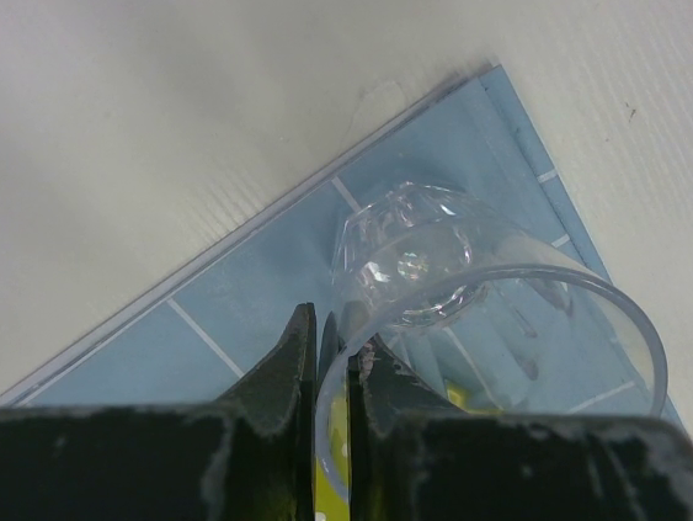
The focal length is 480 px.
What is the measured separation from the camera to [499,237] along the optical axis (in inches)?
7.70

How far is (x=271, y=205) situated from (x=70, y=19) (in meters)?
0.09

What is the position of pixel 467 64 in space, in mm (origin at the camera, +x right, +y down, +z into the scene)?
(43, -70, 170)

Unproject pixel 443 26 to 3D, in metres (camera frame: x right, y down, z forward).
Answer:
(0.034, -0.082, 0.165)

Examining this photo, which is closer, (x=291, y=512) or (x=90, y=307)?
(x=291, y=512)

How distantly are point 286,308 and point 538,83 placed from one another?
13.0cm

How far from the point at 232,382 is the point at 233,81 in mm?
123

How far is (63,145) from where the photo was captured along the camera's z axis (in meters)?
0.17

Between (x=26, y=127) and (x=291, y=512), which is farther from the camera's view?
(x=26, y=127)

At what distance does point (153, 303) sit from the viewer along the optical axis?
19.4cm

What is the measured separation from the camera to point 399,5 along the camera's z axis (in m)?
0.16

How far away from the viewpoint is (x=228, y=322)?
0.20 metres

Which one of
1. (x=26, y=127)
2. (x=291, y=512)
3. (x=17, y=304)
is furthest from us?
(x=17, y=304)

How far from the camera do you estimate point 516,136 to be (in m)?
0.18

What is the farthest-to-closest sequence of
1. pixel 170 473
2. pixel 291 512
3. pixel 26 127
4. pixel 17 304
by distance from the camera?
pixel 17 304 → pixel 26 127 → pixel 291 512 → pixel 170 473

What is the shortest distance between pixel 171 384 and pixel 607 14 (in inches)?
8.77

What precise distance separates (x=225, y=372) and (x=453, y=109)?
141mm

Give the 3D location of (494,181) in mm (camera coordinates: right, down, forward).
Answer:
(57, -31, 185)

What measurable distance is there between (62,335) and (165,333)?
4.2 cm

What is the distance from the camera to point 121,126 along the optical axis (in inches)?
6.66

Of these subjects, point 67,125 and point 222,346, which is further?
point 222,346

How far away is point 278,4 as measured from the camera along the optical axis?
159 mm

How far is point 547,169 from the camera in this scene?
18.5cm
